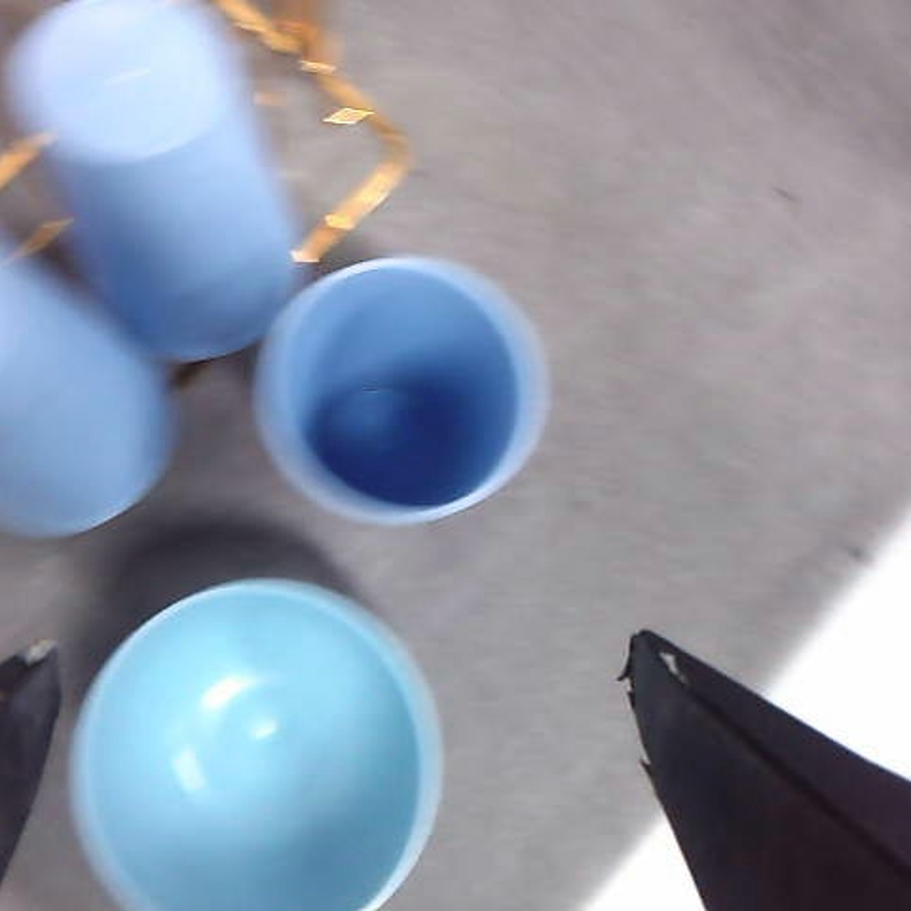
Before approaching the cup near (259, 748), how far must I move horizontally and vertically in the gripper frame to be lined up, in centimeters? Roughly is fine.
left: 3 centimeters, down: 15 centimeters
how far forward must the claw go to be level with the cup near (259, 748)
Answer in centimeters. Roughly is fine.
16 centimeters
